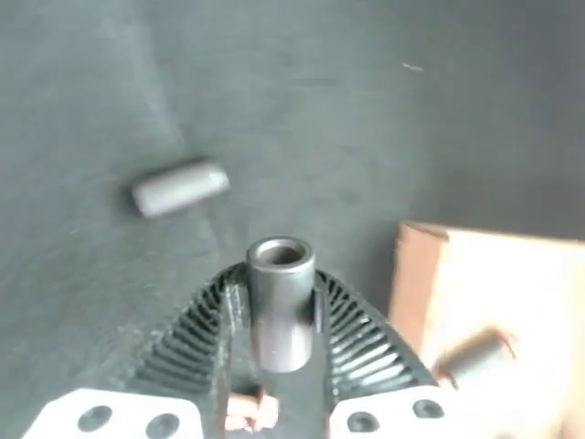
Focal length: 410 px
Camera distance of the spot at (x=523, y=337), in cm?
Roughly 28.5cm
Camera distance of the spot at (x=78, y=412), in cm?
Roughly 7.2cm
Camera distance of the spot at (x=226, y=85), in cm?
Roughly 21.7cm
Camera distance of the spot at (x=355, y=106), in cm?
Roughly 24.3cm
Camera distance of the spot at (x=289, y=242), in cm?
Roughly 12.2cm
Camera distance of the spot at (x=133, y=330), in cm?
Roughly 21.4cm
